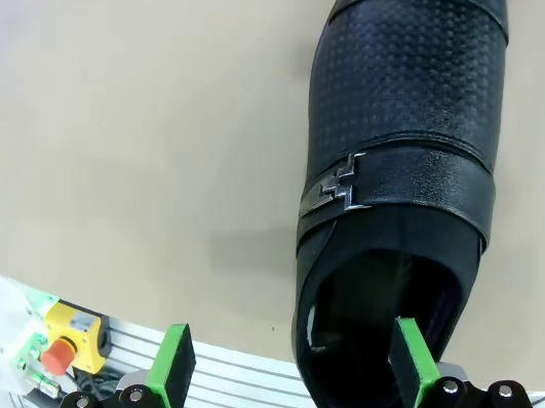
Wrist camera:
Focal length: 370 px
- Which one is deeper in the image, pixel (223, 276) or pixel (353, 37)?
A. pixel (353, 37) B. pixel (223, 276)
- B. pixel (223, 276)
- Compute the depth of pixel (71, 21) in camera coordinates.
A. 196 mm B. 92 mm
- A. 196 mm
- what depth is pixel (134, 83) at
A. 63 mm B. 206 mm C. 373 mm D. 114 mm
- B. 206 mm
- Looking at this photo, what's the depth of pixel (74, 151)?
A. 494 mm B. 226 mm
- B. 226 mm
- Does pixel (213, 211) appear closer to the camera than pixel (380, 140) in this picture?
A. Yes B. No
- B. No
